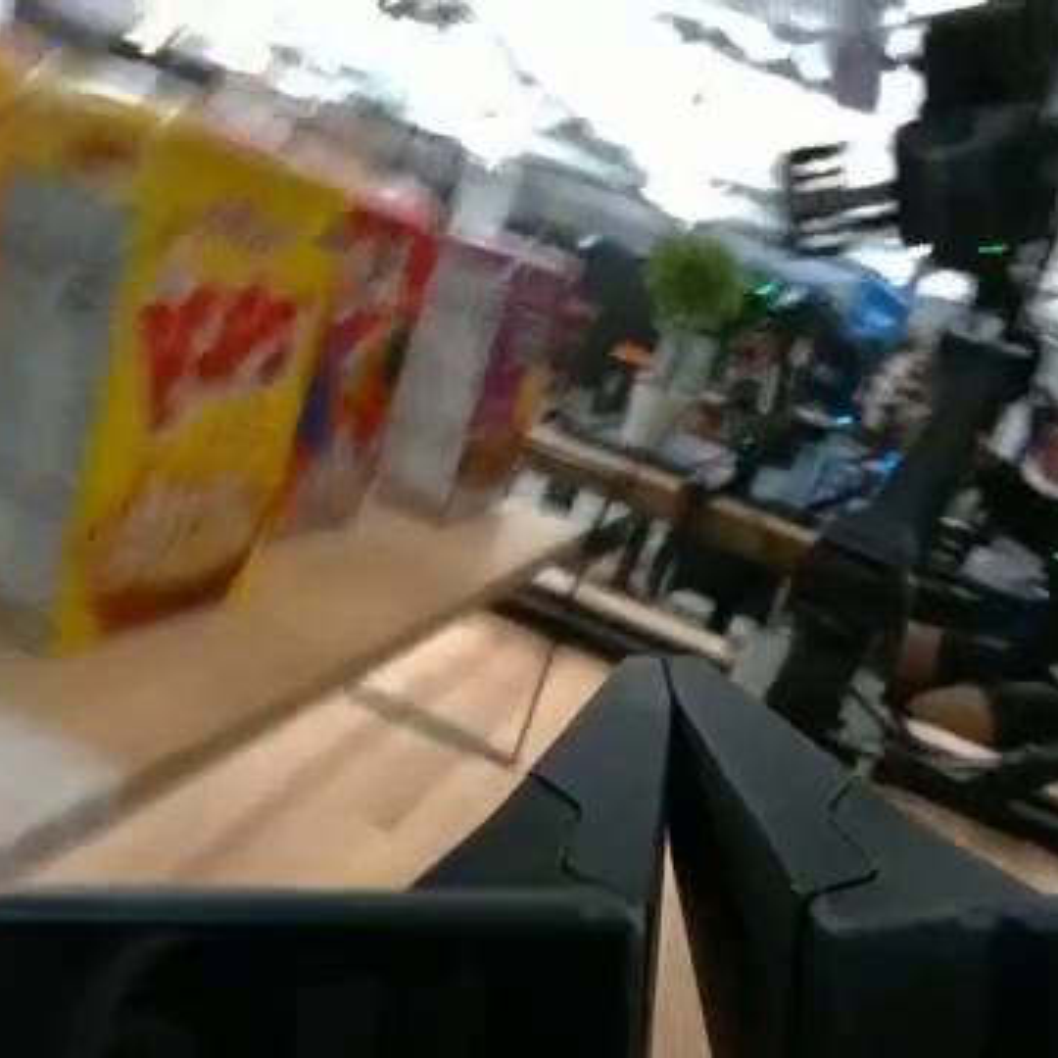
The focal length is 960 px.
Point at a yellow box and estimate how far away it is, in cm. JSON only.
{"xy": [157, 298], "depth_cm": 20.5}
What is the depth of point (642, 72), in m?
5.062
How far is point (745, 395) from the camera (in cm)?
215.0
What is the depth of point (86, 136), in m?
0.190
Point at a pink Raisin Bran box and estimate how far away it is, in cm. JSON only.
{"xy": [477, 371], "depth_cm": 40.9}
